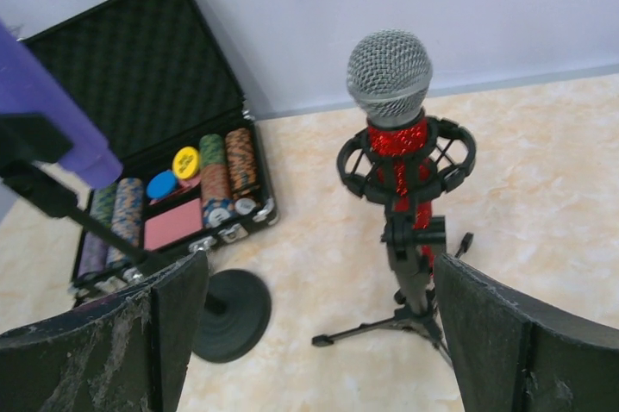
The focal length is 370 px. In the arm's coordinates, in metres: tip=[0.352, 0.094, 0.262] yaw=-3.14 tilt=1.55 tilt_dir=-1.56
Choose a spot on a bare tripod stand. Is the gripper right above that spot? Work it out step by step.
Bare tripod stand: at (402, 237)
Going straight down, the gripper lands at: (409, 398)
Gap right in the picture ≈ 0.028 m
Gap up in the picture ≈ 0.045 m
Picture right, in the arm's axes = (cos(yaw), sin(yaw)) = (cos(-3.14), sin(-3.14)) = (-1.000, -0.002)
Picture up, in the arm's axes = (-sin(yaw), cos(yaw)) = (0.002, -1.000)
Move = gap right × picture right + gap up × picture up = 0.028 × (-1.000, -0.002) + 0.045 × (0.002, -1.000) = (-0.028, -0.045) m
New position = tip + move = (0.352, 0.094) + (-0.028, -0.045) = (0.324, 0.049) m
Length of the move = √((-0.028)² + (-0.045)²) = 0.053 m
Lined up (within 0.02 m)? 0.053 ≥ 0.02, so no
